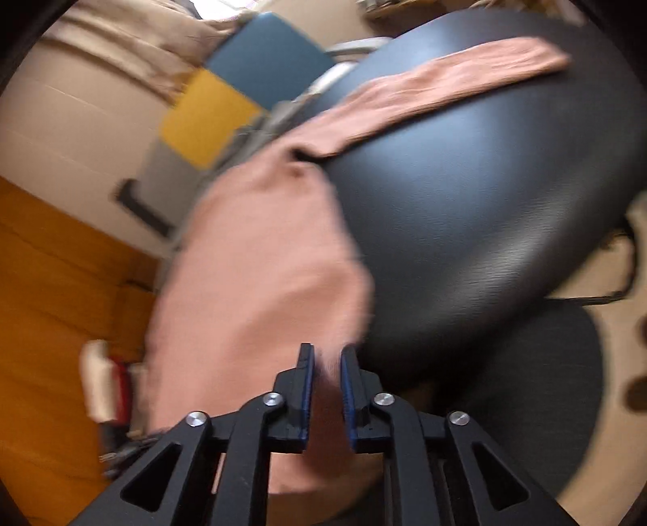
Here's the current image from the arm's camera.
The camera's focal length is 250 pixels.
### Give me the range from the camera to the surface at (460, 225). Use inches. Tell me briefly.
Its depth is about 5.6 inches.

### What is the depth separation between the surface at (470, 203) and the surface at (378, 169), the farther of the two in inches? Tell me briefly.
3.0 inches, approximately.

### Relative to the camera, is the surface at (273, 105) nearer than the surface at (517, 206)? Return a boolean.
False

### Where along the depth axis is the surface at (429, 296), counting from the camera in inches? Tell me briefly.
I'd say 5.5 inches.

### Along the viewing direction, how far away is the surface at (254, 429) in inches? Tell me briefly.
Somewhere near 2.5 inches.

